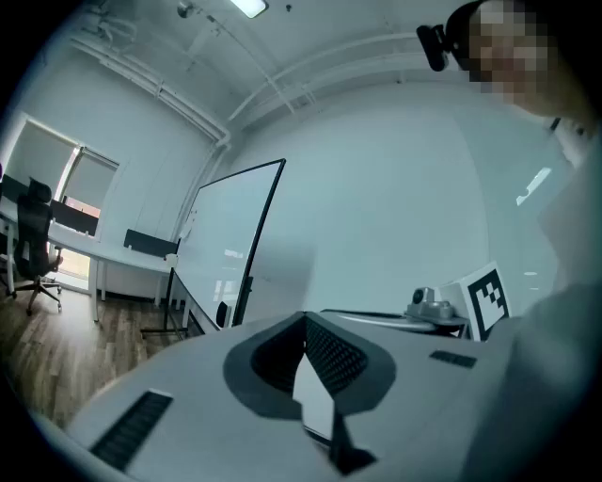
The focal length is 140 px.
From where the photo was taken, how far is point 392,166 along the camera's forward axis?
0.796 metres

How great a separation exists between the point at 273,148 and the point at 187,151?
4.506 ft

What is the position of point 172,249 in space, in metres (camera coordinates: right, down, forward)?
(-1.825, 0.117, 1.607)

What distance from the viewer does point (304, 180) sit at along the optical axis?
3.793ft

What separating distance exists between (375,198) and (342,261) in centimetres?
44.6

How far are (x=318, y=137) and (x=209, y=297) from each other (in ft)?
5.248

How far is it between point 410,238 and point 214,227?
1135 mm

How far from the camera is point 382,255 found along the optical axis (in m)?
0.711

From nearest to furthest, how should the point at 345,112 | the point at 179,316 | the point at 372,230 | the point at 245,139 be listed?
the point at 372,230, the point at 345,112, the point at 179,316, the point at 245,139

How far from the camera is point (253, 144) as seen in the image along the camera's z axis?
6.451ft

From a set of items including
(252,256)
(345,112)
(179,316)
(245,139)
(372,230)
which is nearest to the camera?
(252,256)

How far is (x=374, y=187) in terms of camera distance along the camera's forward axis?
829 mm

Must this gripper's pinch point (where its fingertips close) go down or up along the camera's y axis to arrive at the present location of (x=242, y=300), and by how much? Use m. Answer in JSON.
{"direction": "down", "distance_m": 0.192}

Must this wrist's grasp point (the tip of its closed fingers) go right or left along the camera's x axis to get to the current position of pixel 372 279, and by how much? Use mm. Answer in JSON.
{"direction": "right", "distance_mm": 376}

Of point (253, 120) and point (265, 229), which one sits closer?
point (265, 229)

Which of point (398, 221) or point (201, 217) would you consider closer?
point (398, 221)

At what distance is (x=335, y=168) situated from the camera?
1029 millimetres

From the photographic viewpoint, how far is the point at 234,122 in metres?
2.001

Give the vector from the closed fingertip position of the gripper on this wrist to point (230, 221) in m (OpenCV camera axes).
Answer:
(-0.389, -0.156, 0.608)

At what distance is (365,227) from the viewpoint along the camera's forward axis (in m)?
0.801

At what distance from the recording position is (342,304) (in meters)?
0.748

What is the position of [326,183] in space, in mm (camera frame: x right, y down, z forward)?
(193, -439, 1028)

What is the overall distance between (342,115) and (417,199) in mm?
1198

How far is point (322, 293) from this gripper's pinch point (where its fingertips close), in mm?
775

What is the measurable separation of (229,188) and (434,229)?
1227mm

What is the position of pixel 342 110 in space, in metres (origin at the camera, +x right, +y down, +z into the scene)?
(0.447, -1.410, 1.187)

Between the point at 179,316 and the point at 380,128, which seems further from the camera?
the point at 179,316
